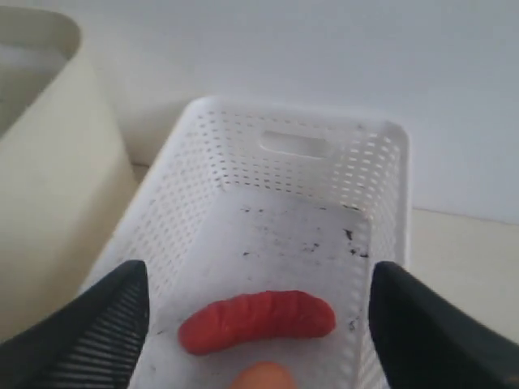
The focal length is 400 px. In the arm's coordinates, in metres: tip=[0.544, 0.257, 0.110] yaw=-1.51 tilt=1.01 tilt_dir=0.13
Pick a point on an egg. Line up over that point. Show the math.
Egg: at (263, 374)
Where the gripper would land: (279, 379)
Offset right in the picture ≈ -0.008 m
Offset up in the picture ≈ 0.002 m
Picture right, in the arm's axes = (cos(yaw), sin(yaw)) = (cos(-1.51), sin(-1.51)) = (0.061, -0.998)
Picture up, in the arm's axes = (-sin(yaw), cos(yaw)) = (0.998, 0.061)
Move = offset right × picture right + offset up × picture up = -0.008 × (0.061, -0.998) + 0.002 × (0.998, 0.061) = (0.002, 0.008) m
Target = tip + move = (0.544, 0.257) + (0.002, 0.008) = (0.546, 0.265) m
Length of the move = √(0.002² + 0.008²) = 0.008 m
Lined up before the move (within 0.02 m)? 0.008 < 0.02, so yes
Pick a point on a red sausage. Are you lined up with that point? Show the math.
Red sausage: at (290, 314)
Where the gripper would land: (279, 379)
Offset right in the picture ≈ 0.008 m
Offset up in the picture ≈ 0.034 m
Picture right, in the arm's axes = (cos(yaw), sin(yaw)) = (cos(-1.51), sin(-1.51)) = (0.061, -0.998)
Picture up, in the arm's axes = (-sin(yaw), cos(yaw)) = (0.998, 0.061)
Move = offset right × picture right + offset up × picture up = 0.008 × (0.061, -0.998) + 0.034 × (0.998, 0.061) = (0.034, -0.006) m
Target = tip + move = (0.544, 0.257) + (0.034, -0.006) = (0.578, 0.251) m
Length of the move = √(0.034² + (-0.006)²) = 0.035 m
Lined up (within 0.02 m)? 0.035 ≥ 0.02, so no
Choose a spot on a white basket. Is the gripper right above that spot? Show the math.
White basket: at (253, 200)
Where the gripper would land: (279, 379)
Offset right in the picture ≈ -0.018 m
Offset up in the picture ≈ 0.134 m
Picture right, in the arm's axes = (cos(yaw), sin(yaw)) = (cos(-1.51), sin(-1.51)) = (0.061, -0.998)
Picture up, in the arm's axes = (-sin(yaw), cos(yaw)) = (0.998, 0.061)
Move = offset right × picture right + offset up × picture up = -0.018 × (0.061, -0.998) + 0.134 × (0.998, 0.061) = (0.133, 0.026) m
Target = tip + move = (0.544, 0.257) + (0.133, 0.026) = (0.677, 0.283) m
Length of the move = √(0.133² + 0.026²) = 0.136 m
Lined up (within 0.02 m)? 0.136 ≥ 0.02, so no
